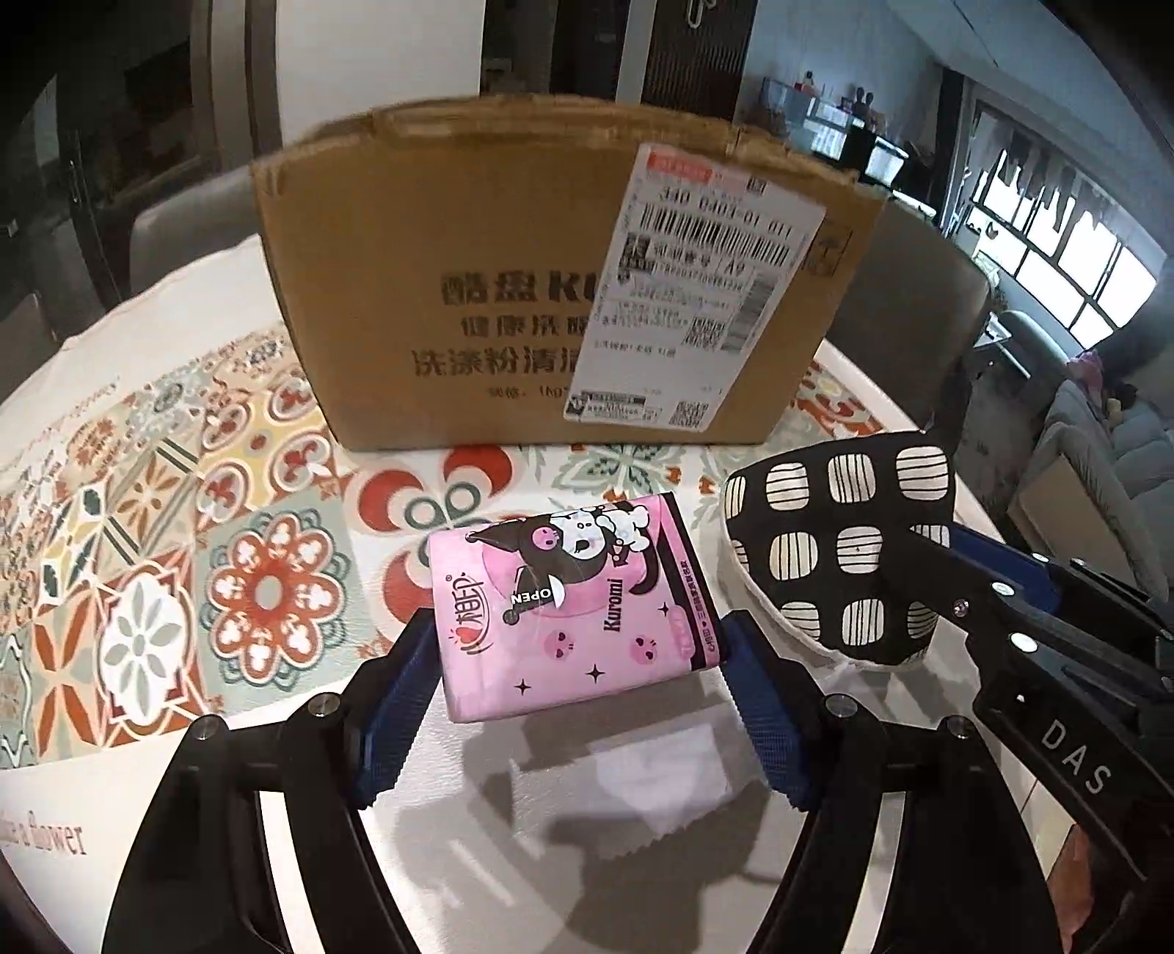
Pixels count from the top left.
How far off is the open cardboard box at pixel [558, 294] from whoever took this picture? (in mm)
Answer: about 149 mm
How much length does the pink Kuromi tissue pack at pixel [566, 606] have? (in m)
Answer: about 0.070 m
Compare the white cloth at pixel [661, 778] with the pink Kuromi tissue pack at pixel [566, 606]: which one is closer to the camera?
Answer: the pink Kuromi tissue pack
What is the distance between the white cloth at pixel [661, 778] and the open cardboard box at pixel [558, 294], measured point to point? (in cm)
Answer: about 17.7 cm
